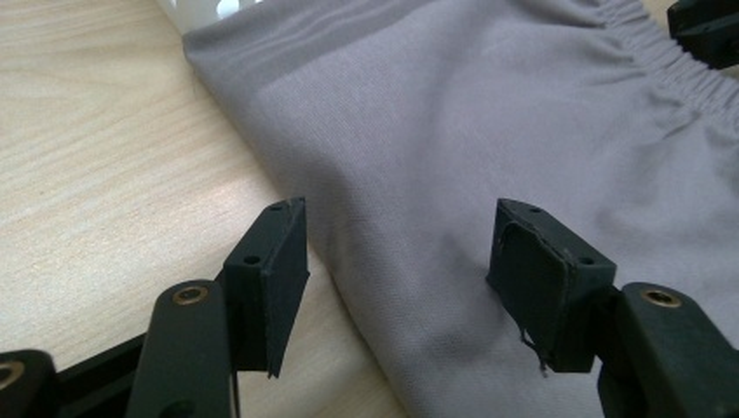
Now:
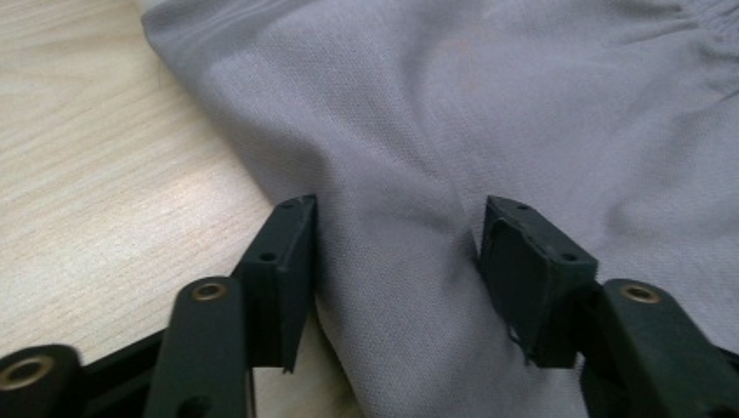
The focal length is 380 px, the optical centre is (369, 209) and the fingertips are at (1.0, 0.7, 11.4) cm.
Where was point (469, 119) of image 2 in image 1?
[483, 141]
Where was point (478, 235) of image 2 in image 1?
[487, 239]
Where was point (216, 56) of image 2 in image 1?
[262, 81]
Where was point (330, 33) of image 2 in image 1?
[363, 66]
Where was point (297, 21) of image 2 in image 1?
[334, 55]
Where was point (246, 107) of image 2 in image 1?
[287, 128]
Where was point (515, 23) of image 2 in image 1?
[508, 61]
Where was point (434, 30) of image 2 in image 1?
[449, 65]
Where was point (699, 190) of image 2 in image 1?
[663, 207]
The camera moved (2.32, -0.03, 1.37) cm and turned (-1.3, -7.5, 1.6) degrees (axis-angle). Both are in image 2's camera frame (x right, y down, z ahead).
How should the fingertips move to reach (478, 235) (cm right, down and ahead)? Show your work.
In image 1: (487, 239)
Lens distortion: small
Without the rotation = (487, 239) rotated by (1.3, 7.5, -1.6) degrees = (545, 227)
Parallax in x = 545 - 478 = 67 px
Pixels from centre = 545 - 369 = 176 px
Depth = (focal length × move right - pixels from centre × move ahead) / parallax = (380 × 2.32 - 176 × 1.37) / 67 = (881.6 - 241.12) / 67 = 640.48 / 67 = 9.6 cm
Right of the camera = (x - centre x) × depth / focal length = (478 - 369) × 9.6 / 380 = 2.8 cm
Down from the camera = (y - centre y) × depth / focal length = (235 - 209) × 9.6 / 380 = 0.7 cm
Offset = (right, down, depth) - fingertips = (2.8, 0.7, 9.6) - (1.0, 0.7, 11.4) = (1.8, 0.0, -1.8) cm
Is that point where the fingertips would close? yes
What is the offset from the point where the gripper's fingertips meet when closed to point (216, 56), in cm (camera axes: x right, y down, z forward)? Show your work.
In image 1: (262, 81)
Lens distortion: small
Without the rotation = (262, 81) rotated by (1.3, 7.5, -1.6) degrees = (310, 77)
Parallax in x = 310 - 216 = 94 px
Pixels from centre = 310 - 369 = -59 px
Depth = (focal length × move right - pixels from centre × move ahead) / parallax = (380 × 2.32 - (-59) × 1.37) / 94 = (881.6 - (-80.83)) / 94 = 962.43 / 94 = 10.2 cm
Right of the camera = (x - centre x) × depth / focal length = (216 - 369) × 10.2 / 380 = -4.1 cm
Down from the camera = (y - centre y) × depth / focal length = (56 - 209) × 10.2 / 380 = -4.1 cm
Offset = (right, down, depth) - fingertips = (-4.1, -4.1, 10.2) - (1.0, 0.7, 11.4) = (-5.1, -4.8, -1.2) cm
Is that point where the fingertips would close? no
